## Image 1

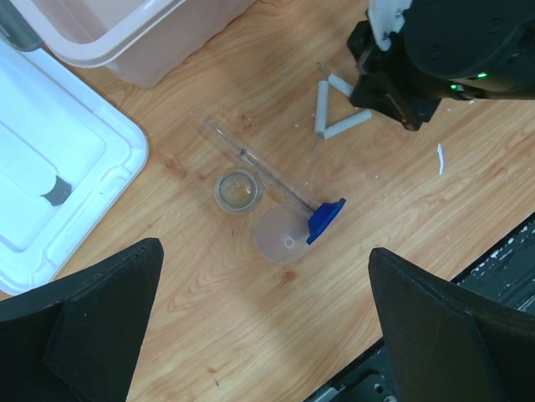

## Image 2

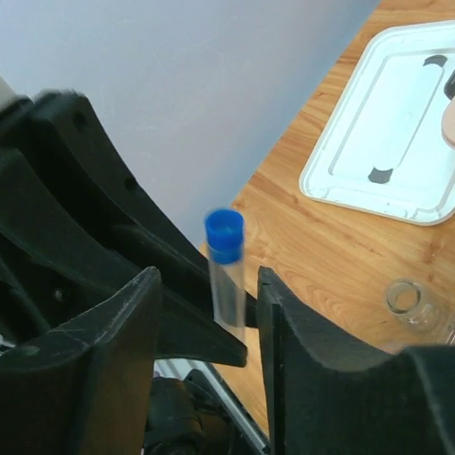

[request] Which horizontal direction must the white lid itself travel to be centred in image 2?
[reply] left
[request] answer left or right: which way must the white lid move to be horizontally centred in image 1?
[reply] right
